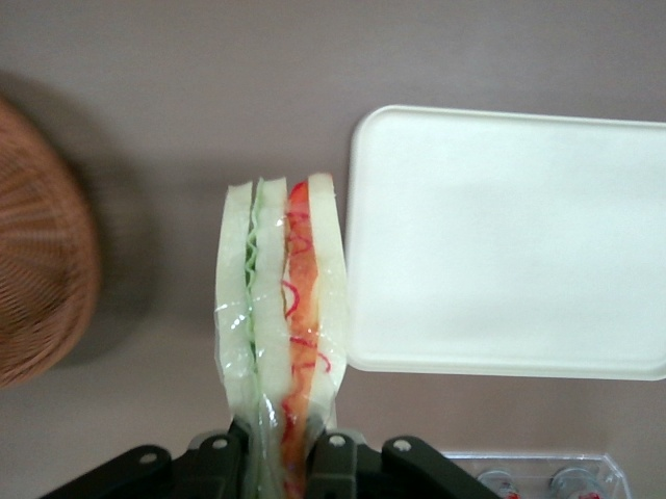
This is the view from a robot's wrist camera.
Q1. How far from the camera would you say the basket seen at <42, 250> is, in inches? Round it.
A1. Roughly 15 inches.

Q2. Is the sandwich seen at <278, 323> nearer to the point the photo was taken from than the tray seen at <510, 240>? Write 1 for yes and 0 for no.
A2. 1

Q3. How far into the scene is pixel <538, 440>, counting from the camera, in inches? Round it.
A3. Roughly 19 inches.

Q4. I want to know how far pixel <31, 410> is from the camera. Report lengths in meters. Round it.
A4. Roughly 0.45 meters.

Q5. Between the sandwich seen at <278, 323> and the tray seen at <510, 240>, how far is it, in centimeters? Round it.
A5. Roughly 32 centimeters.

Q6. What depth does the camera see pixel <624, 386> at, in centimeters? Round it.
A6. Roughly 45 centimeters.

